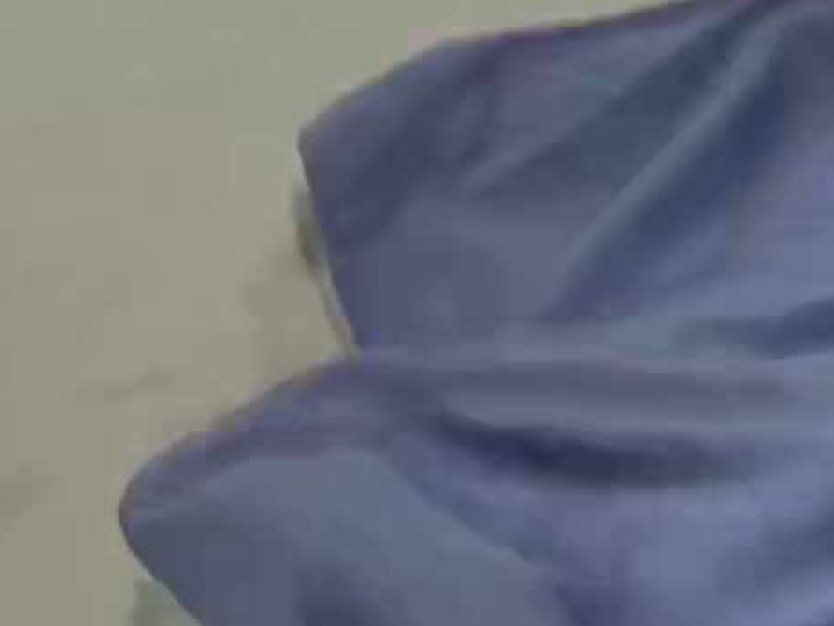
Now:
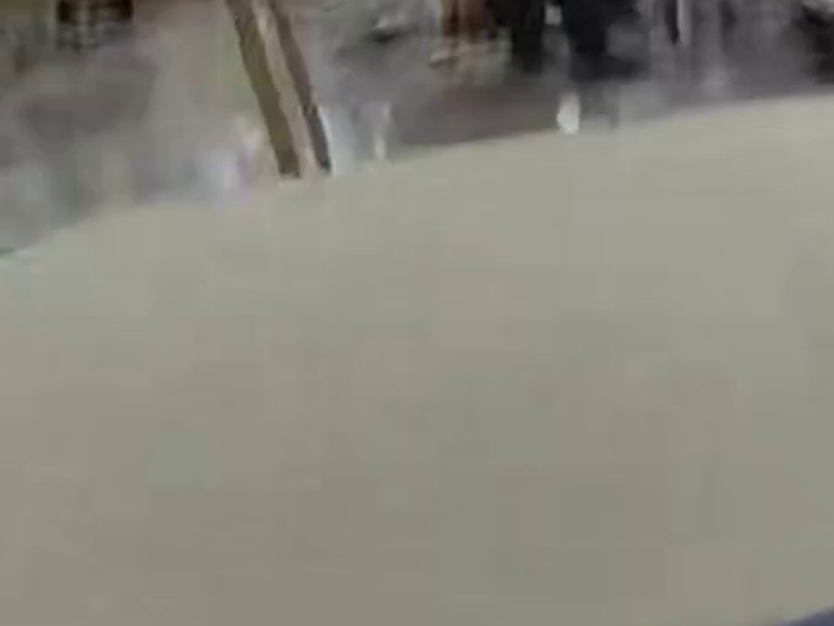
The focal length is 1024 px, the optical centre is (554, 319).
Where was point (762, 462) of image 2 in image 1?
out of view
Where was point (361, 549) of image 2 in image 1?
[285, 71]
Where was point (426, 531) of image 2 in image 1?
[363, 36]
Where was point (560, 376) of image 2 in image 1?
out of view
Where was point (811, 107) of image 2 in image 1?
out of view
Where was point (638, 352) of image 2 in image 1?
out of view
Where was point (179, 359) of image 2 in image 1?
out of view
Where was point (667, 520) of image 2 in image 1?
out of view
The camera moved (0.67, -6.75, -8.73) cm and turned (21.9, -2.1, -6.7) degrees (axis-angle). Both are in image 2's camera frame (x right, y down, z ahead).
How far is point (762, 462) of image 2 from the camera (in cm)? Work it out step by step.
In image 1: out of view, so can't triangulate
Estimated depth ≈ 48.9 cm
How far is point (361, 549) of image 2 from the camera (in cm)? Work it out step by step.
In image 1: (285, 71)
Lens distortion: too large to triangulate
Estimated depth ≈ 47.4 cm
